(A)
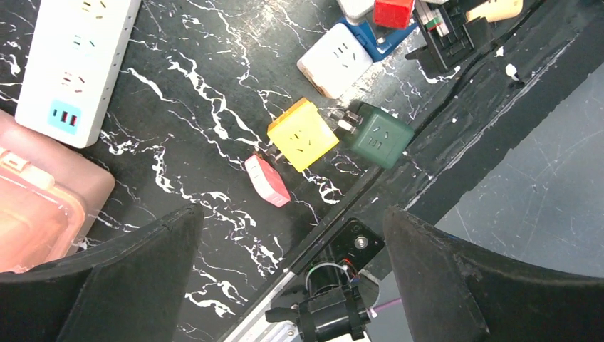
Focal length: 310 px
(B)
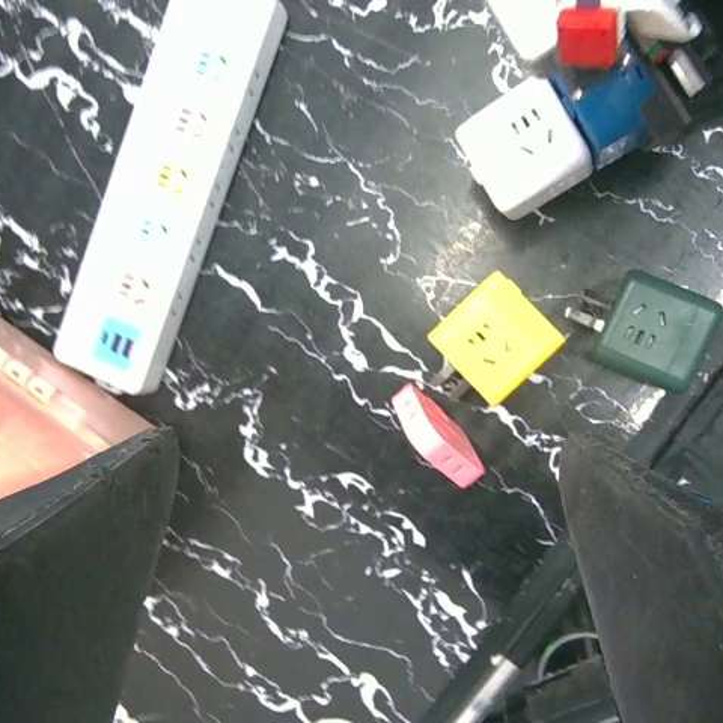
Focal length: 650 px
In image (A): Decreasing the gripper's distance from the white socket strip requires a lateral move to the left.
